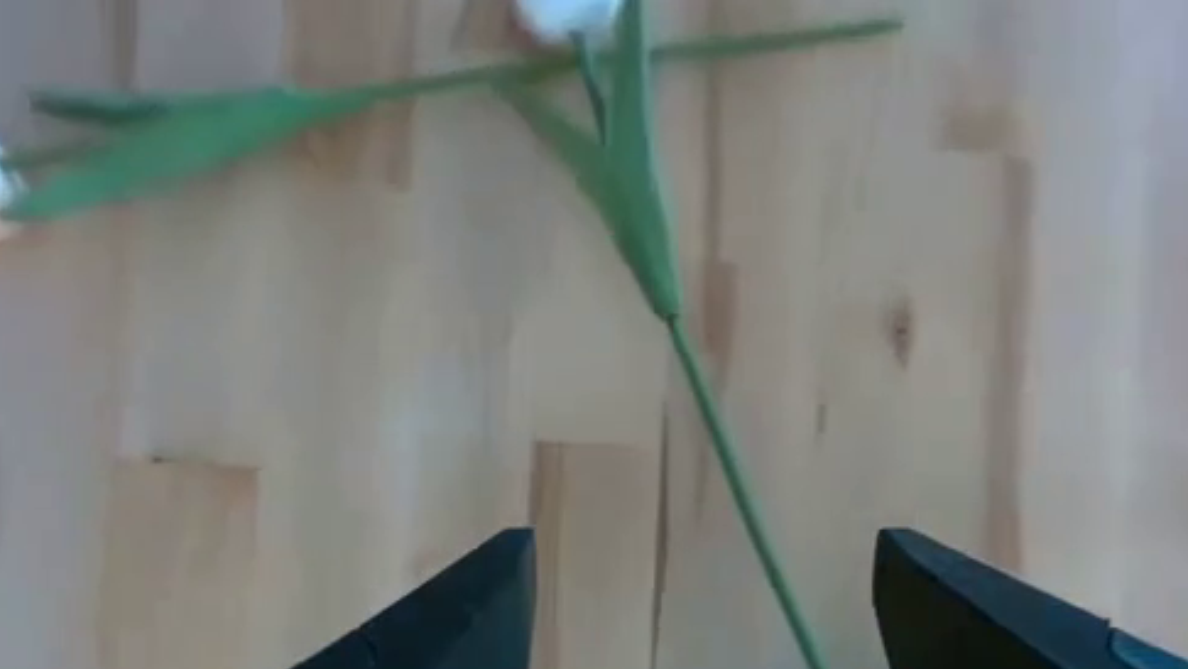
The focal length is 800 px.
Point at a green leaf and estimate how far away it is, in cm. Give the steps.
Pixel: (189, 143)
Edges: (8, 207), (320, 96)
Apparent size = sqrt((320 - 8)^2 + (207 - 96)^2) = 331 px
Physical size: about 10.1 cm
Distance from the camera = focal length * physical size / apparent size = 800 * 10.1 / 331 = 24.4 cm
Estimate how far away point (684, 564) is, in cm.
27.5
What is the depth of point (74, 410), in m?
0.249
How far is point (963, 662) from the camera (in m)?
0.084
